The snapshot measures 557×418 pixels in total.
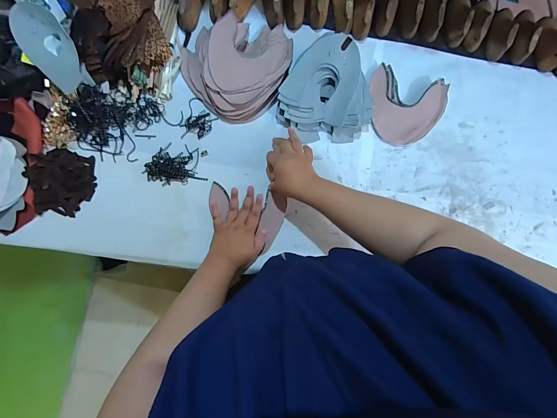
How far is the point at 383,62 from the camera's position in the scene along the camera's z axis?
2.164ft

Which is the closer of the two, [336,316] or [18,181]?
[336,316]

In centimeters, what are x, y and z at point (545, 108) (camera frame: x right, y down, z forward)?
(64.3, -24.2, 68.2)

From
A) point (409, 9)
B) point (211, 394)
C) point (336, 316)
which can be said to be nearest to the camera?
point (211, 394)

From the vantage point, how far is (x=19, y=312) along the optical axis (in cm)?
98.2

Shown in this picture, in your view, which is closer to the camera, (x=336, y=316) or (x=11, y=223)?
(x=336, y=316)

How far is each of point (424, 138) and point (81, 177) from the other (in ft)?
2.49

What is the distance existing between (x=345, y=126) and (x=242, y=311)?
443 mm

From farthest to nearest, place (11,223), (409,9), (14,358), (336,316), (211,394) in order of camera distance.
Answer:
(14,358)
(409,9)
(11,223)
(336,316)
(211,394)

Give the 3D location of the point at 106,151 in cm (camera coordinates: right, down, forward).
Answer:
(-37.0, -12.2, 59.7)

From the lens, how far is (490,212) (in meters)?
0.65

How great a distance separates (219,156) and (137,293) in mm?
1045

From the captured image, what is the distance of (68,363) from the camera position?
122.7cm

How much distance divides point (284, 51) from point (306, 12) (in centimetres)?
13.5

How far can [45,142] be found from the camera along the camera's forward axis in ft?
1.92

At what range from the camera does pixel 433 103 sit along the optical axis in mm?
650

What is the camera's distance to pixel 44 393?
111.4 centimetres

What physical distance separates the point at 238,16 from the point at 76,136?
44.5cm

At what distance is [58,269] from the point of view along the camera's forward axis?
44.17 inches

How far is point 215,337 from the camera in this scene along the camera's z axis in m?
0.29

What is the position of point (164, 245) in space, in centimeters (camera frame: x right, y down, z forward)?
(-24.2, 7.7, 59.2)

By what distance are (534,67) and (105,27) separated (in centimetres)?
98.1

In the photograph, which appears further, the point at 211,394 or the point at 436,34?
the point at 436,34
